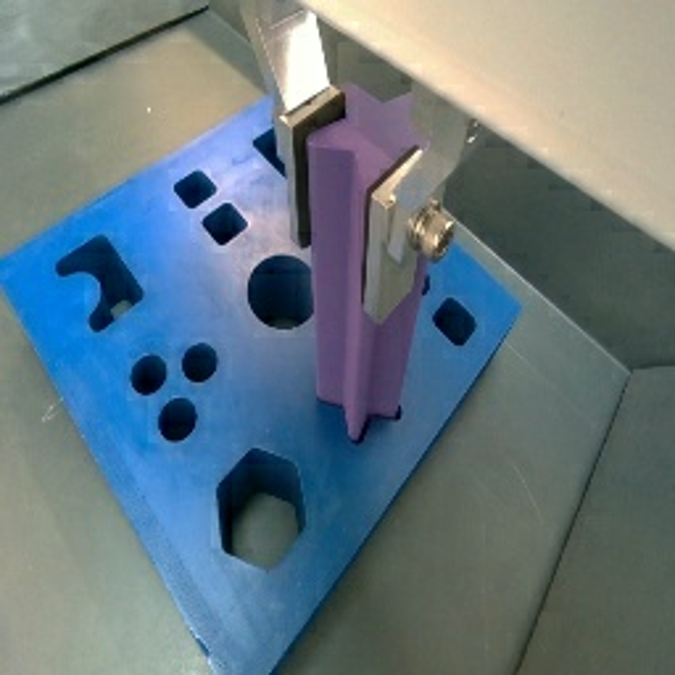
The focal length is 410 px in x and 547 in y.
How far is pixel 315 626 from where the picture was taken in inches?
8.59

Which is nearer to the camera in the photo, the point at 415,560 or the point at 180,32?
the point at 415,560

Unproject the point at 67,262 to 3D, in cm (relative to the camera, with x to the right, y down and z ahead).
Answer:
(-15.7, -3.4, 24.4)

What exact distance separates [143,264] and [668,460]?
325 mm

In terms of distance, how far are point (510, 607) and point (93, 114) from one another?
443 millimetres

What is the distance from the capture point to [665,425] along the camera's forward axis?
259mm

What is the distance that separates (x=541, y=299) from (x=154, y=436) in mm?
297

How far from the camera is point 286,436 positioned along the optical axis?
0.209 m

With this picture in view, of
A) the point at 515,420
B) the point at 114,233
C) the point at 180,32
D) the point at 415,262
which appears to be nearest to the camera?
the point at 415,262

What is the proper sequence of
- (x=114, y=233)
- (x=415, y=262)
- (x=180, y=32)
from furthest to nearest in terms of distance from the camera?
(x=180, y=32) → (x=114, y=233) → (x=415, y=262)

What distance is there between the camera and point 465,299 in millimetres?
260

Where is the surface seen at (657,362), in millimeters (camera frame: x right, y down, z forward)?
(239, 14, 297)

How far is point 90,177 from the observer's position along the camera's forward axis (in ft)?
1.120

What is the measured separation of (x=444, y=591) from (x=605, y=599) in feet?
0.266

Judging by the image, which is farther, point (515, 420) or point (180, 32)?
point (180, 32)

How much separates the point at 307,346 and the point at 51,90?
0.342 meters

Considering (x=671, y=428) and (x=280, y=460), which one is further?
(x=671, y=428)

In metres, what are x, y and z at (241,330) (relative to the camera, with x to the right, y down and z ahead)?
(-0.050, -0.003, 0.232)

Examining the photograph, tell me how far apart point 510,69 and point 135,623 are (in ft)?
0.790

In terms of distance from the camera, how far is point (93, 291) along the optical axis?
234mm

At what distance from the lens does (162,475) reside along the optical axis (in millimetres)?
193

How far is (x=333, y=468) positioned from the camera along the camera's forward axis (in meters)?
0.204

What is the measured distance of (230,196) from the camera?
0.901ft
